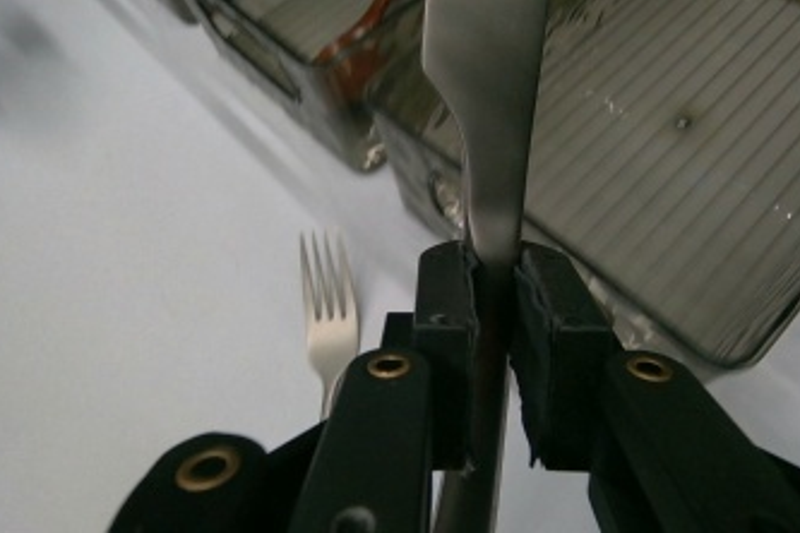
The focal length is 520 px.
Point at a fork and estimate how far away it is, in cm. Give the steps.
Location: (330, 296)
Opposite edges: (305, 326), (355, 322)
Apparent size = √((355 − 305)² + (326 − 322)²) = 50 px
Real size ≈ 2.3 cm
Depth = focal length × real size ÷ apparent size = 520 × 2.3 ÷ 50 = 23.9 cm
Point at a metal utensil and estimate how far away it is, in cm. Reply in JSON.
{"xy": [484, 22], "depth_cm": 8.1}
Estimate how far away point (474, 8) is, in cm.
8.0
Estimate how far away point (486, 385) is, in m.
0.096
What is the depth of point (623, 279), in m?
0.228
